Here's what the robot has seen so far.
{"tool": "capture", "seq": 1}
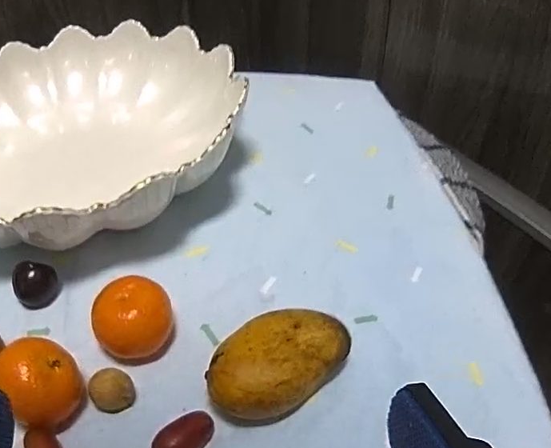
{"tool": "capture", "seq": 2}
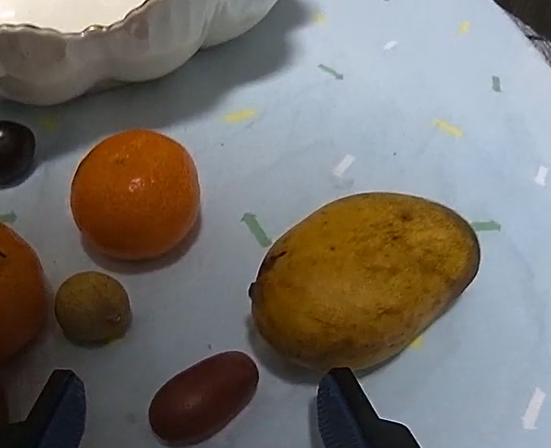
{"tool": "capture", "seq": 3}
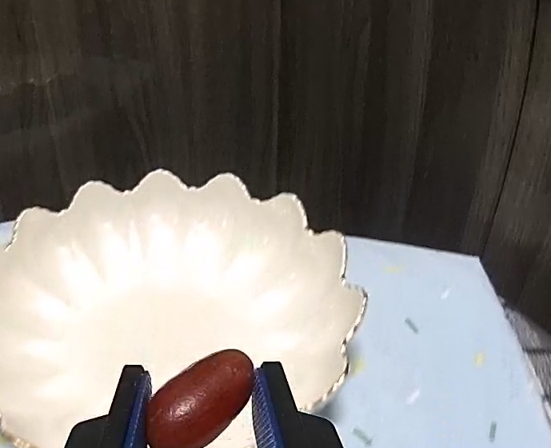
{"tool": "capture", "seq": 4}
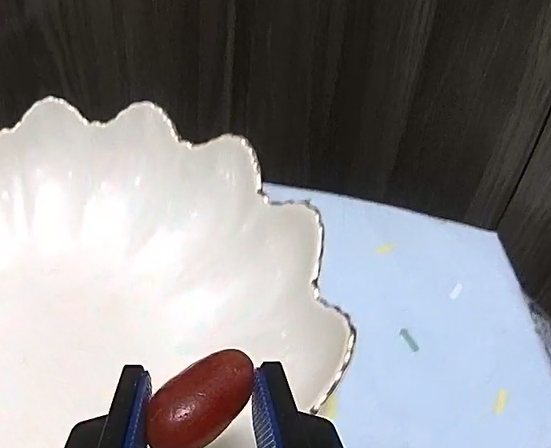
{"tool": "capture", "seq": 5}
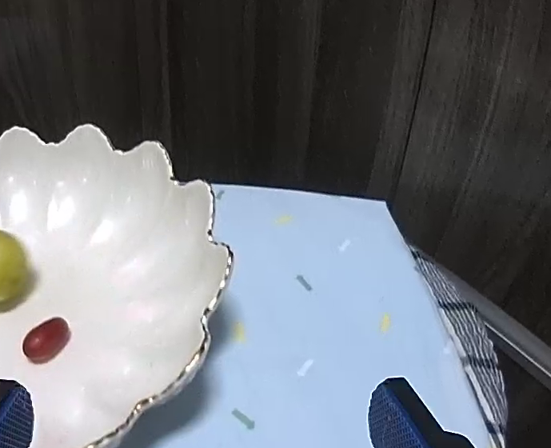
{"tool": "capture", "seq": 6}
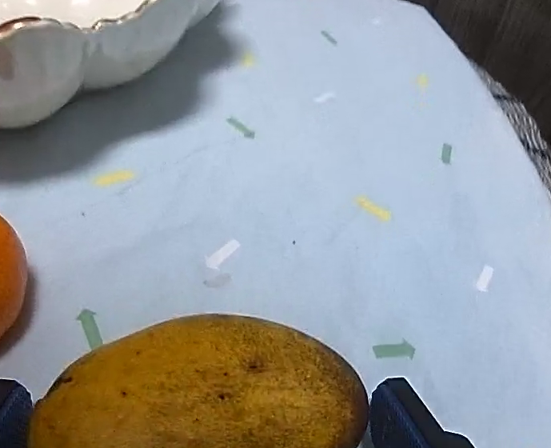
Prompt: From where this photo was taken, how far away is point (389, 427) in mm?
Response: Point (389, 427) appears at a camera distance of 103 millimetres.

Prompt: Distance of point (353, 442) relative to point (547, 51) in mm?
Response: Point (547, 51) and point (353, 442) are 330 millimetres apart.

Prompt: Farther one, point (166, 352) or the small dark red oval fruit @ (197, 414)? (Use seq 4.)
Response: Of point (166, 352) and the small dark red oval fruit @ (197, 414), the more distant from the viewpoint is point (166, 352).

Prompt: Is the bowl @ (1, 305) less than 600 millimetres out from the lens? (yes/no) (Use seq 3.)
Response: Yes

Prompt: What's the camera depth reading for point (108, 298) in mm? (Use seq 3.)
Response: Relative to the camera, point (108, 298) sits at a depth of 387 millimetres.

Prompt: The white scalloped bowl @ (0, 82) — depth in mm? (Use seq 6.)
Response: The white scalloped bowl @ (0, 82) appears at a camera distance of 131 millimetres.

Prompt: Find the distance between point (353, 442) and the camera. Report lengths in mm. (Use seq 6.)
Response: Point (353, 442) lies at roughly 102 millimetres from the camera.

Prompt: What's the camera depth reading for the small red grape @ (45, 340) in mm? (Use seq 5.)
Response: The small red grape @ (45, 340) has a depth from the camera of 261 millimetres.

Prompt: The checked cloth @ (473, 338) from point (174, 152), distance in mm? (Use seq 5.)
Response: distance from the checked cloth @ (473, 338) to point (174, 152) is roughly 545 millimetres

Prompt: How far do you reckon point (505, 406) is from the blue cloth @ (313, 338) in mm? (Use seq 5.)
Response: The actual distance between point (505, 406) and the blue cloth @ (313, 338) is close to 137 millimetres.

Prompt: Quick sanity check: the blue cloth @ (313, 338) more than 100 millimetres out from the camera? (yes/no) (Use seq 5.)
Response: Yes

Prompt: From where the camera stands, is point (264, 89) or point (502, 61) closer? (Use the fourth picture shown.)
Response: Of the two, point (264, 89) and point (502, 61), the one nearest the camera is point (502, 61).

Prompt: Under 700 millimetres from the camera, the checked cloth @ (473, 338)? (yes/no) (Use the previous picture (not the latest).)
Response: Yes

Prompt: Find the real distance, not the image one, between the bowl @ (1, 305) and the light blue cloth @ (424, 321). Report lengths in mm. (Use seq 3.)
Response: In the real scene, the bowl @ (1, 305) and the light blue cloth @ (424, 321) are separated by 333 millimetres, point to point.

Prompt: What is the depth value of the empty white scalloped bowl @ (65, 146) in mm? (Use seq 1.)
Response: Along the camera's viewing axis, the empty white scalloped bowl @ (65, 146) is 398 millimetres out.

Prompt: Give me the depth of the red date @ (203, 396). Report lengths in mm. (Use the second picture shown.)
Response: The red date @ (203, 396) is at a depth of 122 millimetres.

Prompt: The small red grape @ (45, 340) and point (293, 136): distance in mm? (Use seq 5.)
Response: Between the small red grape @ (45, 340) and point (293, 136), the distance is 348 millimetres.

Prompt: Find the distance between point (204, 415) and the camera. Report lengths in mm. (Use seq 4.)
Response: Point (204, 415) lies at roughly 101 millimetres from the camera.

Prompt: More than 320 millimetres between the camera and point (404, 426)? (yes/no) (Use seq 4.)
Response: No

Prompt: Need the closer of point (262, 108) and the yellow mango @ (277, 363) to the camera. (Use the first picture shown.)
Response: From the camera's viewpoint, the closer of point (262, 108) and the yellow mango @ (277, 363) is the yellow mango @ (277, 363).

